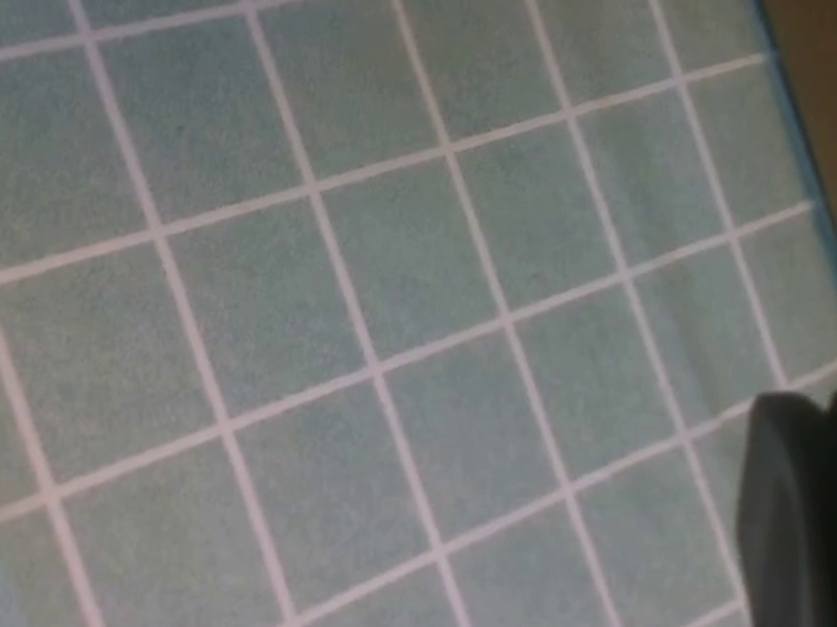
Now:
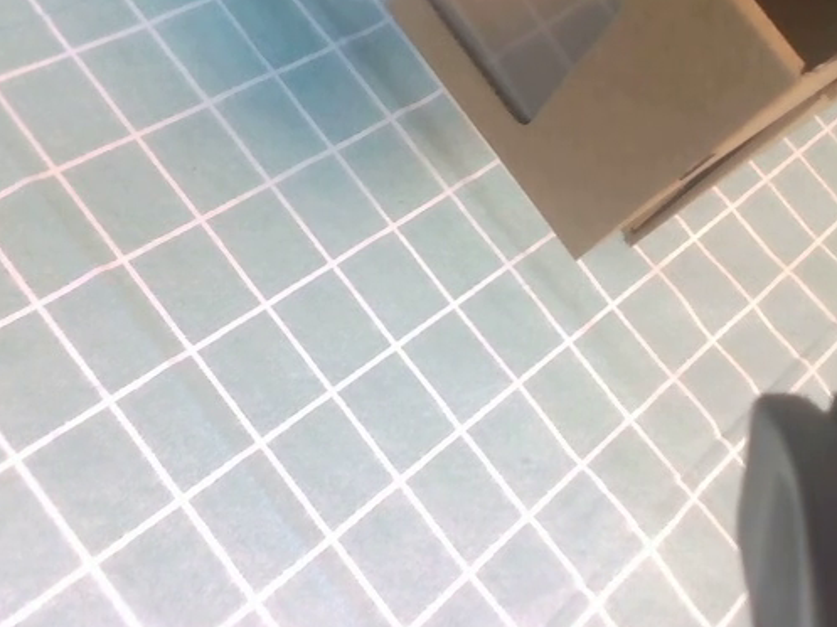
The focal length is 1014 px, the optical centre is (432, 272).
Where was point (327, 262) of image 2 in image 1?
[367, 363]
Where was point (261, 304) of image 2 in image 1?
[218, 423]
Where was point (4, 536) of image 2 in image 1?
out of view
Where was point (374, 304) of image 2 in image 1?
[425, 461]
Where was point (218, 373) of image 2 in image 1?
[87, 548]
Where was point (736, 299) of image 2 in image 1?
out of view
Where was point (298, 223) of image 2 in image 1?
[339, 278]
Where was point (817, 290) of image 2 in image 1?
out of view
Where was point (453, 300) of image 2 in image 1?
[568, 482]
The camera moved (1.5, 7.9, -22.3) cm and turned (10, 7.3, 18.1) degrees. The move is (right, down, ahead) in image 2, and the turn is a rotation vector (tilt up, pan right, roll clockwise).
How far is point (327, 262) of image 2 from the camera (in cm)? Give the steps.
In image 1: (367, 363)
Lens distortion: small
Corrected for the turn = (367, 363) rotated by (-10, -7.3, -18.1) degrees = (295, 584)
Shift in y = 584 - 262 = 322 px
Pixels from centre = 584 - 272 = 312 px
Depth = (focal length × move down - pixels from centre × move ahead) / shift = (1014 × 7.9 - 312 × (-22.3)) / 322 = (8010.6 - (-6957.6)) / 322 = 14968.2 / 322 = 46.5 cm
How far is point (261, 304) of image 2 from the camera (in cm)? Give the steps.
In image 1: (218, 423)
Lens distortion: small
Corrected for the turn = (218, 423) rotated by (-10, -7.3, -18.1) degrees = (159, 703)
Shift in y = 703 - 304 = 399 px
Pixels from centre = 703 - 272 = 431 px
Depth = (focal length × move down - pixels from centre × move ahead) / shift = (1014 × 7.9 - 431 × (-22.3)) / 399 = (8010.6 - (-9611.3)) / 399 = 17621.9 / 399 = 44.2 cm
